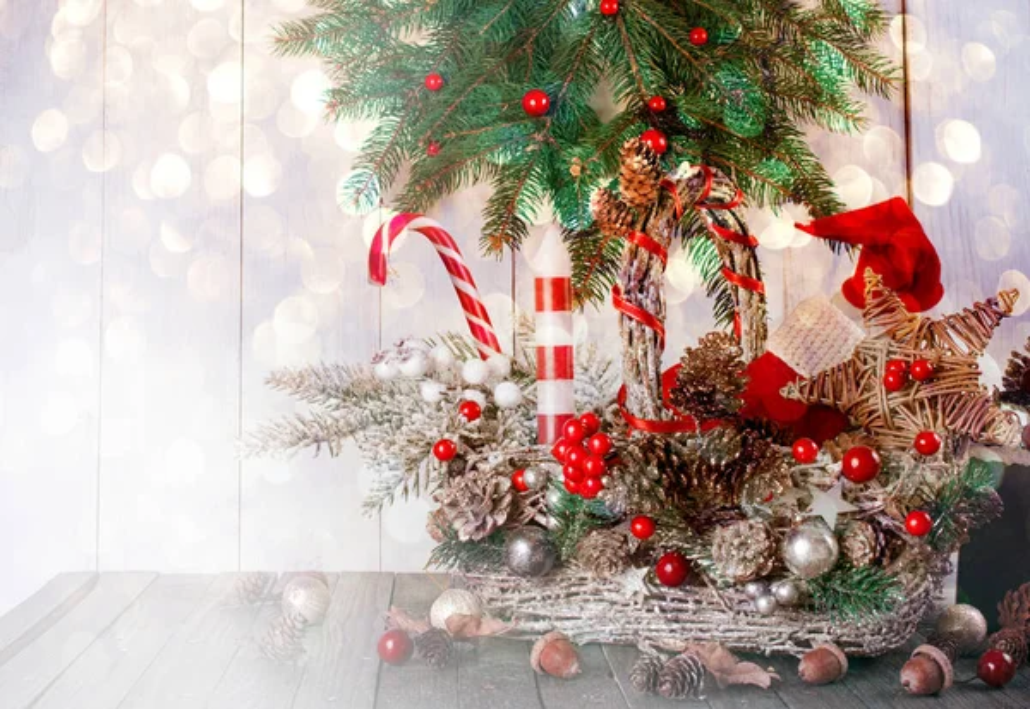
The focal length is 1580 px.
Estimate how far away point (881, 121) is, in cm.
144.2
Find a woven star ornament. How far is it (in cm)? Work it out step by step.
Location: (926, 397)
Edges: (783, 390), (979, 373)
Apparent size = sqrt((979 - 783)^2 + (390 - 373)^2) = 197 px
Physical size: about 12.8 cm
Distance = focal length * physical size / apparent size = 1580 * 12.8 / 197 = 102.7 cm
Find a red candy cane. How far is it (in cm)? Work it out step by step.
Location: (448, 263)
Edges: (388, 222), (500, 351)
Apparent size = sqrt((500 - 388)^2 + (351 - 222)^2) = 171 px
Physical size: about 13.3 cm
Distance = focal length * physical size / apparent size = 1580 * 13.3 / 171 = 122.9 cm
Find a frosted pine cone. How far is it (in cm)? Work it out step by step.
Location: (476, 503)
Edges: (445, 517), (512, 490)
Apparent size = sqrt((512 - 445)^2 + (517 - 490)^2) = 72 px
Physical size: about 4.8 cm
Distance = focal length * physical size / apparent size = 1580 * 4.8 / 72 = 105.3 cm
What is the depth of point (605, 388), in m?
1.20
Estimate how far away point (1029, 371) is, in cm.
109.9
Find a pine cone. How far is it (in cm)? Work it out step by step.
Location: (709, 378)
Edges: (697, 418), (725, 333)
Apparent size = sqrt((725 - 697)^2 + (418 - 333)^2) = 89 px
Physical size: about 5.6 cm
Distance = focal length * physical size / apparent size = 1580 * 5.6 / 89 = 99.4 cm
